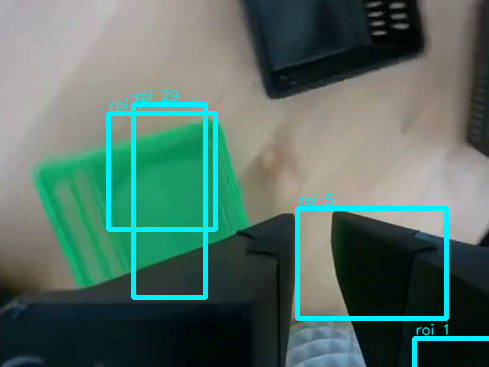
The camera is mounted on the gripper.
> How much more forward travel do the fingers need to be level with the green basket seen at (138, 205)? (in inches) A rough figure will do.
roughly 7 in
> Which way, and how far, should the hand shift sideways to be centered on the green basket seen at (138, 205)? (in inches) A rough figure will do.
left by 5 in
